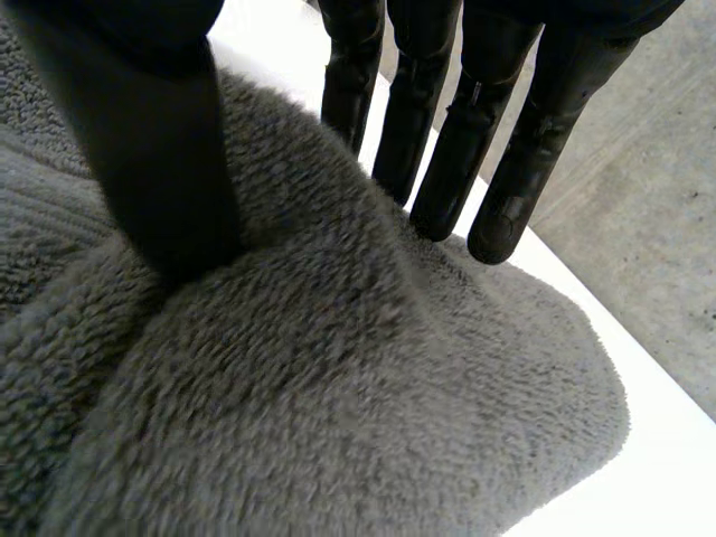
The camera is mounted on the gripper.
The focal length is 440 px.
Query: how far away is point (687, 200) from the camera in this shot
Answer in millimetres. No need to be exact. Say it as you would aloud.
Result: four hundred eighty-seven millimetres
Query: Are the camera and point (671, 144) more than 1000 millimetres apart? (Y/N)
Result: N
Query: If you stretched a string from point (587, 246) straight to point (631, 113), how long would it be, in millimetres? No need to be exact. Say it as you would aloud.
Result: one hundred sixty-three millimetres
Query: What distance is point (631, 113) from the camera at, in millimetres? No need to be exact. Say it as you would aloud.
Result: five hundred fourteen millimetres
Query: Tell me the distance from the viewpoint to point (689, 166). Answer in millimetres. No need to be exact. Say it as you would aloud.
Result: four hundred eighty-three millimetres
